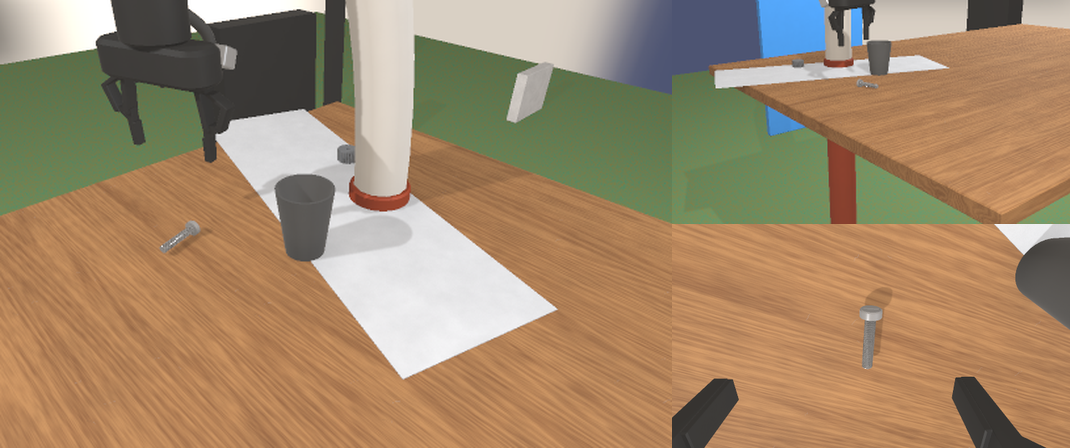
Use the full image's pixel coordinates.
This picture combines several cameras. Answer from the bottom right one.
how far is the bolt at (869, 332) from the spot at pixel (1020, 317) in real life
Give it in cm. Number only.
13.6

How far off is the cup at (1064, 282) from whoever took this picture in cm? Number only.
13.8

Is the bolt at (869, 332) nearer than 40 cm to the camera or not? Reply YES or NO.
YES

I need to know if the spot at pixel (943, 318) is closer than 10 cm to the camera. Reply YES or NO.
NO

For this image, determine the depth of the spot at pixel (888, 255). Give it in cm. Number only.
18.4

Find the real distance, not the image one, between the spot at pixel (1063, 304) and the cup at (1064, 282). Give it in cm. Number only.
1.3

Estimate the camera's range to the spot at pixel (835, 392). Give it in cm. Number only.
24.5

